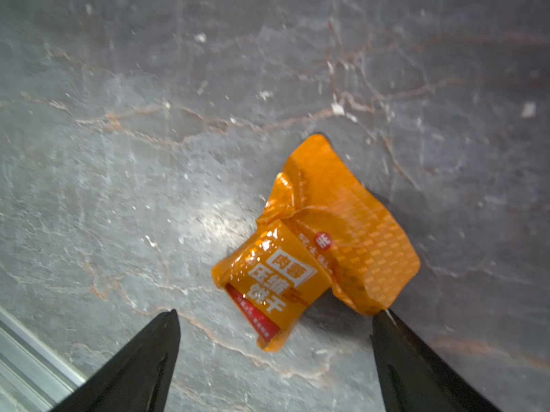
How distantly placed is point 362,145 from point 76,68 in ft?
0.529

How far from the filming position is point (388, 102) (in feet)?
0.301

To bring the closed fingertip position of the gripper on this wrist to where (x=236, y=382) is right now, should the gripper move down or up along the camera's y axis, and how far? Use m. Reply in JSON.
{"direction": "down", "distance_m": 0.044}

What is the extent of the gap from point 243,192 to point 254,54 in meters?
0.059

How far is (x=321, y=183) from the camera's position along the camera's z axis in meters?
0.097

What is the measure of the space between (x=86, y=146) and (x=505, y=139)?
0.202m

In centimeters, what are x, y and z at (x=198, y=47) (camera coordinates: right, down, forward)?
(-3.7, -7.1, 10.8)

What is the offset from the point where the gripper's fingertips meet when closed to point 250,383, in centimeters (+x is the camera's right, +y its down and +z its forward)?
(-1.3, 4.2, 3.2)

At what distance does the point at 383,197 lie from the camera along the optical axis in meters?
0.098

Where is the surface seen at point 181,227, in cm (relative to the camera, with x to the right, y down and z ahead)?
(-5.1, 1.1, 12.5)

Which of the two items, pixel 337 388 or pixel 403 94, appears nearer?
pixel 403 94

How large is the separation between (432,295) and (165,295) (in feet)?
0.444

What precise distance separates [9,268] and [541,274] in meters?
0.308

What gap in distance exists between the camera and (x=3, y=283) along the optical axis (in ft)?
0.572

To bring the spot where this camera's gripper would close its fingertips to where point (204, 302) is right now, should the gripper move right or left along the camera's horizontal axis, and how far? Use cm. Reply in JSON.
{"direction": "left", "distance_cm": 3.8}

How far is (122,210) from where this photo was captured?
0.440ft

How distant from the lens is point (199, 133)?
115mm

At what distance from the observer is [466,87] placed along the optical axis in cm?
8.5

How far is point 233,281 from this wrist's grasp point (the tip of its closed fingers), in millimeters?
25

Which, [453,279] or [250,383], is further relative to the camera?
[250,383]

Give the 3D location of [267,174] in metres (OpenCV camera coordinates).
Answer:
(-0.004, -0.014, 0.109)

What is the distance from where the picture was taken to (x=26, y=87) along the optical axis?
14.0cm

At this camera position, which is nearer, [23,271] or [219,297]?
[219,297]

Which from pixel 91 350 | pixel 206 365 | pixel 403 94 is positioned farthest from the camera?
pixel 91 350

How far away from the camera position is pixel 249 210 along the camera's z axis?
0.114m

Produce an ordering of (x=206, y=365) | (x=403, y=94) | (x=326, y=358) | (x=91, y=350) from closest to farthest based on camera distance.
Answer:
(x=403, y=94), (x=326, y=358), (x=206, y=365), (x=91, y=350)

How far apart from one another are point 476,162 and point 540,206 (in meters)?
0.026
